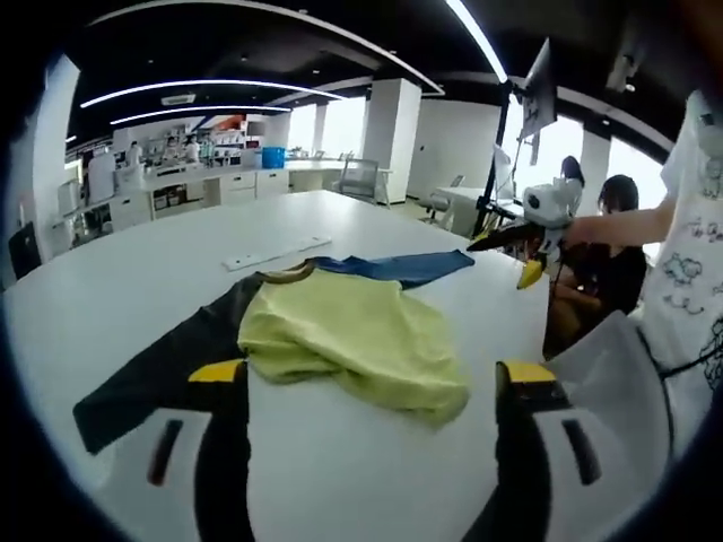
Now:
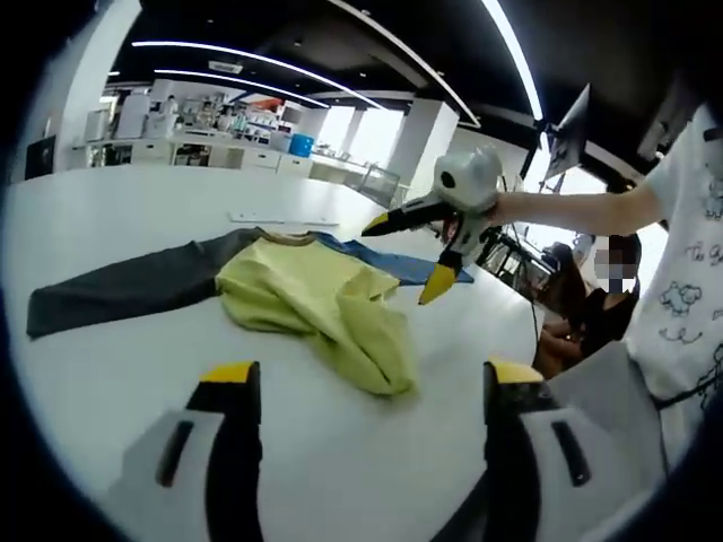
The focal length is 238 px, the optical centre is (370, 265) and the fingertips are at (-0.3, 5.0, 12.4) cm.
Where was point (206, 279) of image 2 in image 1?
[228, 345]
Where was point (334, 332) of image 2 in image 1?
[361, 365]
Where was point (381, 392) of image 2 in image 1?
[423, 412]
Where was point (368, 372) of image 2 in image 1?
[406, 395]
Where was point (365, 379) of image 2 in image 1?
[404, 404]
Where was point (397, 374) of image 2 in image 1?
[436, 390]
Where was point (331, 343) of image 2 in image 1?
[361, 377]
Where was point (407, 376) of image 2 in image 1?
[447, 389]
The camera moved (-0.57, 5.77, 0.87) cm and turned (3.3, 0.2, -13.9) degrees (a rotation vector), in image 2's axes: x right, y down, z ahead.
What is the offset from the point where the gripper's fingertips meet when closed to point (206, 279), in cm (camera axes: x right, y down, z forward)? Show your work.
Match in image 1: (228, 345)
Lens distortion: too large to triangulate
Depth: about 25.5 cm
Right of the camera: about -21.3 cm
Down from the camera: about 1.8 cm
From the fingertips = (right, down, depth) - fingertips = (-21.3, 1.8, 25.5) - (-0.3, 5.0, 12.4) = (-21.0, -3.2, 13.1) cm
If I closed now, would that point be between the fingertips? no
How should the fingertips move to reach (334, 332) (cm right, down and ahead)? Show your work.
Match in image 1: (361, 365)
Lens distortion: too large to triangulate
Depth: about 24.4 cm
Right of the camera: about -3.8 cm
Down from the camera: about 7.1 cm
From the fingertips = (right, down, depth) - fingertips = (-3.8, 7.1, 24.4) - (-0.3, 5.0, 12.4) = (-3.5, 2.1, 12.0) cm
If I closed now, would that point be between the fingertips? no
